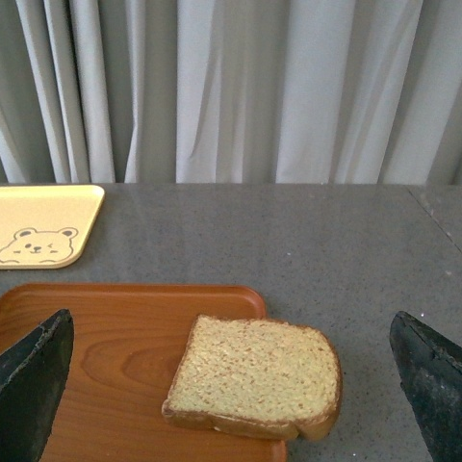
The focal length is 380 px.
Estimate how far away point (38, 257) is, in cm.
52.7
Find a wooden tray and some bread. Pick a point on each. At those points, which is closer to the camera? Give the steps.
Wooden tray: pixel (133, 327), depth ≈ 41.6 cm
Bread: pixel (254, 377), depth ≈ 33.2 cm
Depths: 33.2 < 41.6
Answer: bread
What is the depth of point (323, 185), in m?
0.701
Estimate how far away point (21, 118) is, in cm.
67.7
